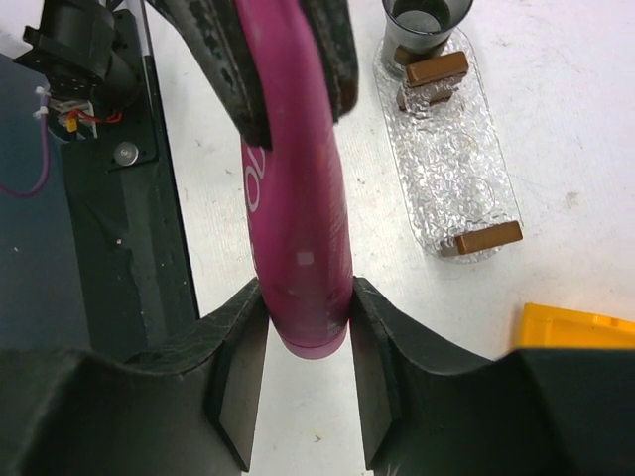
The difference in camera distance, the spot at pixel <326, 50> minus the spot at pixel <491, 455>, is twenty-five millimetres.
The dark cup seen at <427, 20> lies at roughly four hundred fifteen millimetres from the camera.
In this image, the depth of the spot at pixel <255, 291> is roughly one hundred twenty-three millimetres.
The camera sees the tray seen at <451, 169> at a depth of four hundred forty-two millimetres.
The spot at pixel <171, 146> has a depth from the camera of four hundred seventy-six millimetres.
Between the spot at pixel <173, 118> and the spot at pixel <96, 41>, the one closer to the camera is the spot at pixel <96, 41>.
